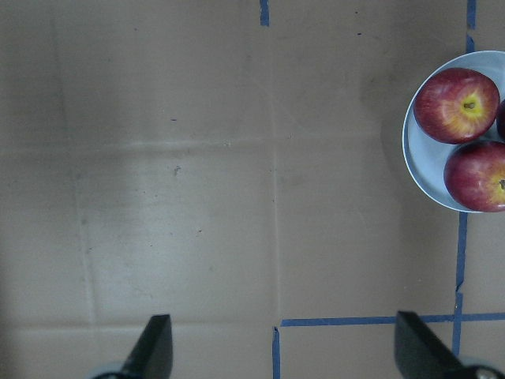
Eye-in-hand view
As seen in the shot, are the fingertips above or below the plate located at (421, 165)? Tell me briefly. The fingertips appear below the plate located at (421, 165) in the shot.
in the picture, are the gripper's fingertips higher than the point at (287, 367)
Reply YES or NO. YES.
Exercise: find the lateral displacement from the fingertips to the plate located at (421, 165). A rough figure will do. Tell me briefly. It comes to 18 cm to the right.
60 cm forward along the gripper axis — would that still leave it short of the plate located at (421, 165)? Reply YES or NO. NO
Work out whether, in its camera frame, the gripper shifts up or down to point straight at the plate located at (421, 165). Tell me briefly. Should be up.
